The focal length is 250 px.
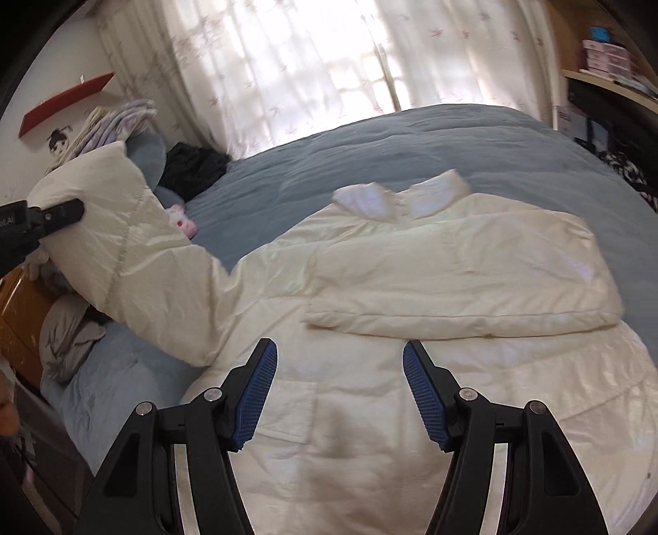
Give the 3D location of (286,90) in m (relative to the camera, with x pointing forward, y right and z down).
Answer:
(1.300, -0.318, -1.226)

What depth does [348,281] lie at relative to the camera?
32.7 centimetres

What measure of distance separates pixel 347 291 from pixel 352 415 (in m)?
0.154

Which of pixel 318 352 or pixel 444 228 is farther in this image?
pixel 444 228

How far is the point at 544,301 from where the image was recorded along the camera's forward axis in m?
0.228

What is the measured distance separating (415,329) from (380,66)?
1657 millimetres

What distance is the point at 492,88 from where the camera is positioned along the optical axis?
3.557ft

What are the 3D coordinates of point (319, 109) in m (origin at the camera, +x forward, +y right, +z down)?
(1.382, -0.103, -1.094)

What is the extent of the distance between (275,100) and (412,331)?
5.643 ft

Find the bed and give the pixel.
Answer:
[411, 140]

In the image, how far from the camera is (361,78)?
4.018 ft

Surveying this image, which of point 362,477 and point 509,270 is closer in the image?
point 362,477

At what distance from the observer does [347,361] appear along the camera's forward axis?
0.241m

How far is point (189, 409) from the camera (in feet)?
0.208

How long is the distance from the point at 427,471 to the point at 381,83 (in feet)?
5.802

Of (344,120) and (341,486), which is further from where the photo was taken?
(344,120)

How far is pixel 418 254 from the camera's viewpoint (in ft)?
1.105

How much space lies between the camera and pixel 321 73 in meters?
1.215
